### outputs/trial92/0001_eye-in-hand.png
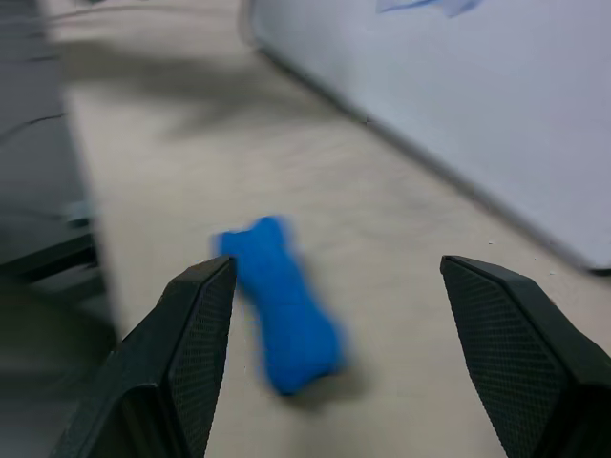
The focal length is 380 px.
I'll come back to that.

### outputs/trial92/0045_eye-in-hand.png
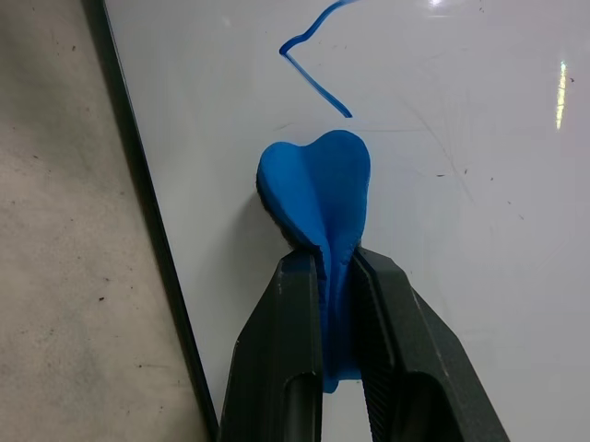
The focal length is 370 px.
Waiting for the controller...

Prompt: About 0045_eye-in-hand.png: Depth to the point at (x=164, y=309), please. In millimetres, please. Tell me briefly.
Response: That's 128 millimeters.

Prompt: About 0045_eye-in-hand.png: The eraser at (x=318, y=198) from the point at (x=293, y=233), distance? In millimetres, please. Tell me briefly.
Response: Just about 13 millimeters.

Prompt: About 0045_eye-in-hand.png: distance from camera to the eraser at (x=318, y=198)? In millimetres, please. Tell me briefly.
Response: 103 millimeters.

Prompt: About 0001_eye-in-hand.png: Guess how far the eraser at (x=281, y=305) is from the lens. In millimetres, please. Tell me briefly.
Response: Approximately 147 millimeters.

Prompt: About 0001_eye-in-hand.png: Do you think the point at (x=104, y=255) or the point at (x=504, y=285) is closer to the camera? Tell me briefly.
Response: The point at (x=504, y=285), by the look of it.

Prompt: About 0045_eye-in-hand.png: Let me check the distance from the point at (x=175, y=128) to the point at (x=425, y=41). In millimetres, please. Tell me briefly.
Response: Estimated: 90 millimeters.

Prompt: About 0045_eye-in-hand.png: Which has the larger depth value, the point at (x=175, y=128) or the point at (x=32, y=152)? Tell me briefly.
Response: The point at (x=175, y=128) sits farther back.

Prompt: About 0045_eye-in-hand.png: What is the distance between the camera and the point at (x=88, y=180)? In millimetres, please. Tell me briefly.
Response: I'd say 118 millimeters.

